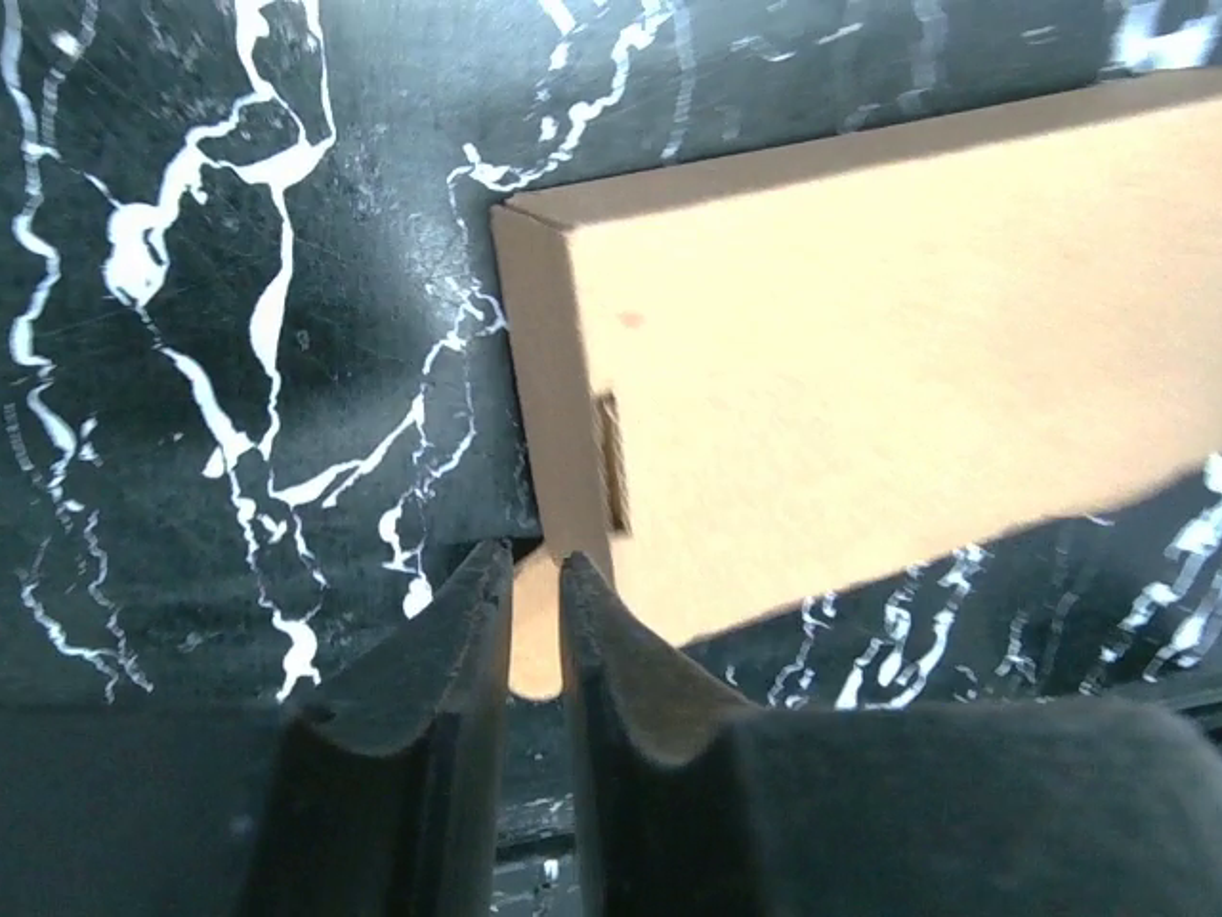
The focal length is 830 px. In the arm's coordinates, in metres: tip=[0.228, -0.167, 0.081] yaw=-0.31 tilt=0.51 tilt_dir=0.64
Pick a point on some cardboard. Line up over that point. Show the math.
Cardboard: pixel (888, 342)
Spot straight below the gripper: (453, 425)
Offset right in the picture ≈ 0.078 m
Offset up in the picture ≈ 0.031 m
Picture right, in the arm's axes = (cos(yaw), sin(yaw)) = (cos(-0.31), sin(-0.31)) = (0.952, -0.305)
Picture up, in the arm's axes = (-sin(yaw), cos(yaw)) = (0.305, 0.952)
Move = offset right × picture right + offset up × picture up = 0.078 × (0.952, -0.305) + 0.031 × (0.305, 0.952) = (0.084, 0.006) m
New position = tip + move = (0.228, -0.167) + (0.084, 0.006) = (0.312, -0.161) m
Distance to move = √(0.084² + 0.006²) = 0.084 m
Lined up already (within 0.02 m)? 0.084 ≥ 0.02, so no
